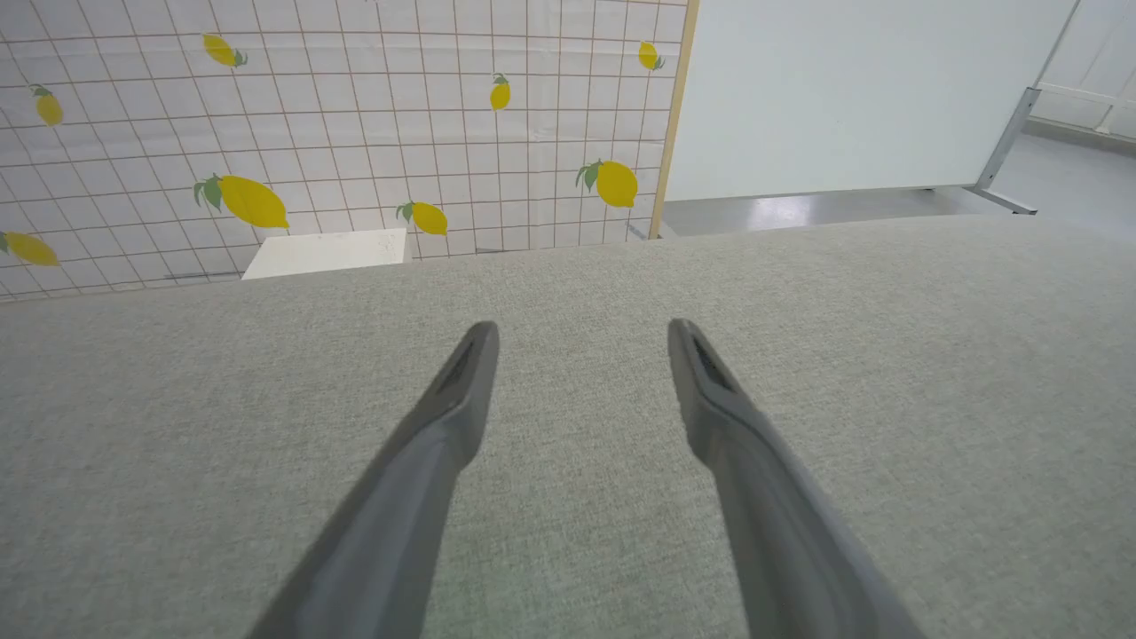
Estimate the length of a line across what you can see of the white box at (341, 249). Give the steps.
Actual size ≈ 23.2 cm
Opposite edges: (253, 259), (406, 242)
Size in pixels = √((406 − 253)² + (259 − 242)²) = 154 px
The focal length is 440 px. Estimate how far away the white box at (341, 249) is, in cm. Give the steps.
Distance from the camera = focal length × actual size / size in pixels = 440 × 23.2 / 154 = 66.3 cm
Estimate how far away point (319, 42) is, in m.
0.573
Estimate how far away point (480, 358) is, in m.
0.099
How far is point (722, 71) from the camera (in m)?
0.905
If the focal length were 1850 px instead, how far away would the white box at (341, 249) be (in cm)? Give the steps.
Distance from the camera = focal length × actual size / size in pixels = 1850 × 23.2 / 154 = 278.7 cm
